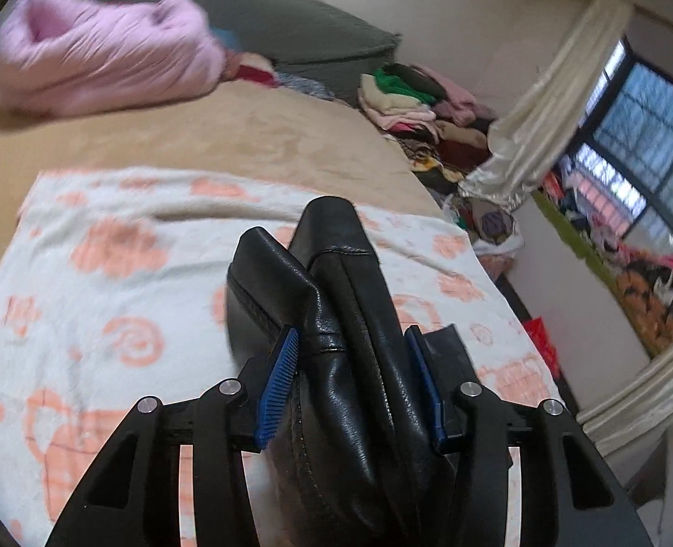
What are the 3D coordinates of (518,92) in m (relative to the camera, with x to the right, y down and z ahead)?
(1.410, -1.420, 1.578)

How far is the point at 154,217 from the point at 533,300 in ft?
6.493

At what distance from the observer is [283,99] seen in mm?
1123

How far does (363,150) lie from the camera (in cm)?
102.2

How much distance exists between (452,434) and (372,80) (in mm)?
1954

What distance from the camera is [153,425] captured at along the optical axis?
0.057 m

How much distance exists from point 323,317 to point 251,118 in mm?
926

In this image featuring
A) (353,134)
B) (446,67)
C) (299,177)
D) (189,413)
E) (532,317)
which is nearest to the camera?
(189,413)

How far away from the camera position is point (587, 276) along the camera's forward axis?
1.233 m

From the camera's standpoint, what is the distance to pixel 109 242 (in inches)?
11.48

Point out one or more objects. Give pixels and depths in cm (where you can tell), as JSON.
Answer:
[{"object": "pink quilted jacket", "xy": [107, 61]}, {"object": "window", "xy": [653, 131]}, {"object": "tan bed cover", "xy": [257, 140], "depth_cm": 71.0}, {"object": "black leather garment", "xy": [350, 271]}, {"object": "cream curtain", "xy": [536, 122], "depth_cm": 131.1}]

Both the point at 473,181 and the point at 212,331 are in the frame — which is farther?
the point at 473,181

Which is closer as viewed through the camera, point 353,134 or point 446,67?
point 353,134

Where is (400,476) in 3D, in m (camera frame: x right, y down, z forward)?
(0.019, 0.062, 0.070)

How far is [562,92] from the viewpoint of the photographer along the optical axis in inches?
44.15

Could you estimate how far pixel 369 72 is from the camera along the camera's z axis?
1.566 meters

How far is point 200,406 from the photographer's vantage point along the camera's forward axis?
66 millimetres

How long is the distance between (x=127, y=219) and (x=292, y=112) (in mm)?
919
